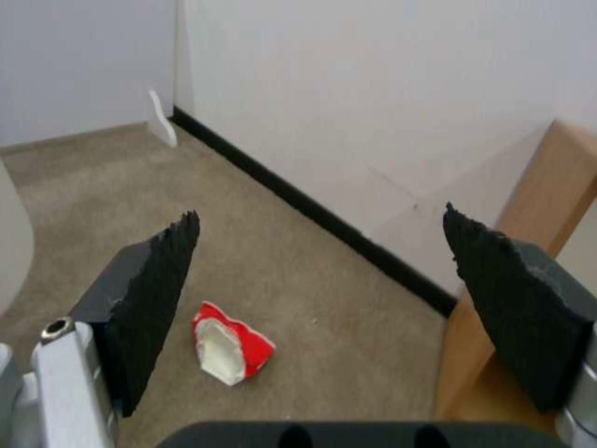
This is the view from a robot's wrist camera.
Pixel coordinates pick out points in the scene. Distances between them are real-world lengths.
Query: Please give distance of point x=574, y=269 from point x=246, y=362.
Result: 498 mm
Query: From where this photo was taken, how far away is point x=365, y=38?
Result: 748 mm
Query: Say how much deeper point x=286, y=62 sits than point x=525, y=211.
Result: 317 mm
Query: what is distance of point x=246, y=362 to the camera
Result: 539 mm
Query: Can you tell how far point x=458, y=43 is from the camera?
Result: 655 mm
Query: Which is nearer in depth, point x=498, y=162 or point x=574, y=269?
Result: point x=574, y=269
